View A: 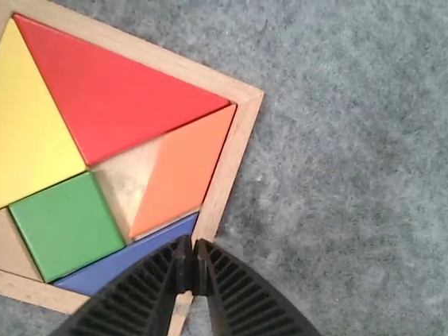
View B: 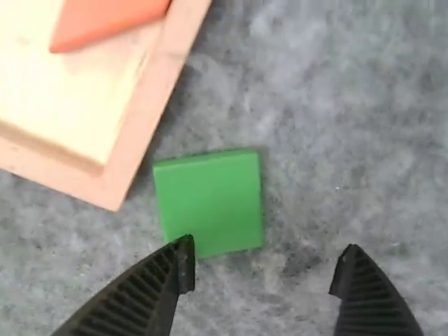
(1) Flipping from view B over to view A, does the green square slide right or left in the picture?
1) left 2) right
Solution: 1
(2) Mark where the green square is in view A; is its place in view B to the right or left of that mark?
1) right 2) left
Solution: 1
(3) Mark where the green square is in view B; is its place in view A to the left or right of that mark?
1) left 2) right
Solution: 1
